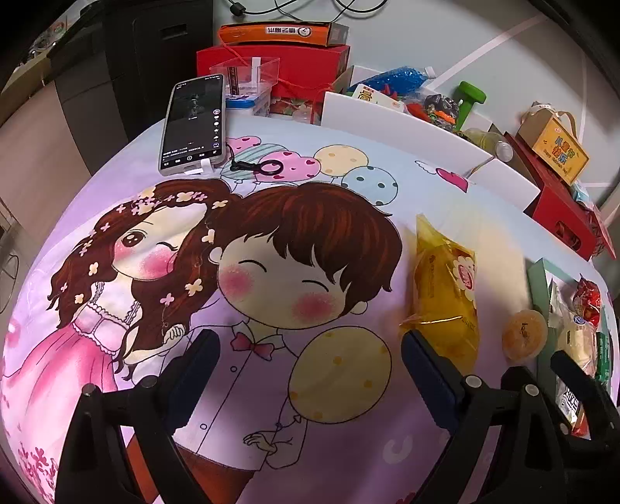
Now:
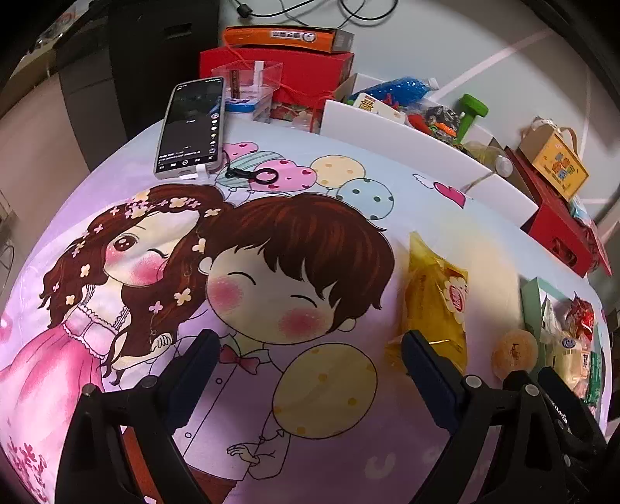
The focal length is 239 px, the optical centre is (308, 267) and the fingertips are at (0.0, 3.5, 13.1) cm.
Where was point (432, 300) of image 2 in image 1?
[442, 279]
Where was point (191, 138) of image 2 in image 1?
[194, 134]
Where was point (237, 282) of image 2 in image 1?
[248, 270]
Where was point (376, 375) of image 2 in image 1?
[390, 357]
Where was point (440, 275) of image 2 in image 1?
[448, 255]
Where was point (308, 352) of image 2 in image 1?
[322, 335]
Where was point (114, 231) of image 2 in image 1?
[122, 228]
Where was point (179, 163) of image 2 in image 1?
[183, 158]
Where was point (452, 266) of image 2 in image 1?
[460, 247]
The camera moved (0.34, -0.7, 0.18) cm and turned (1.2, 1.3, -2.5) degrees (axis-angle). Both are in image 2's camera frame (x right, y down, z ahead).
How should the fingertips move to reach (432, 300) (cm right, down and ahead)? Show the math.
In image 1: (442, 279)
Lens distortion: too large to triangulate
Depth ≈ 13.1 cm
Right of the camera ≈ 7.5 cm
Down from the camera ≈ 2.0 cm
From the fingertips = (right, down, depth) - fingertips = (7.5, 2.0, 13.1) - (0.0, 3.5, 13.1) = (7.5, -1.5, 0.0) cm
Between the fingers? no
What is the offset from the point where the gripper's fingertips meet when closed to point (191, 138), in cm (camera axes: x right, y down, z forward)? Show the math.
In image 1: (194, 134)
Lens distortion: too large to triangulate
Depth ≈ 21.3 cm
Right of the camera ≈ -13.0 cm
Down from the camera ≈ -14.3 cm
From the fingertips = (right, down, depth) - fingertips = (-13.0, -14.3, 21.3) - (0.0, 3.5, 13.1) = (-13.0, -17.8, 8.2) cm
Between the fingers? no
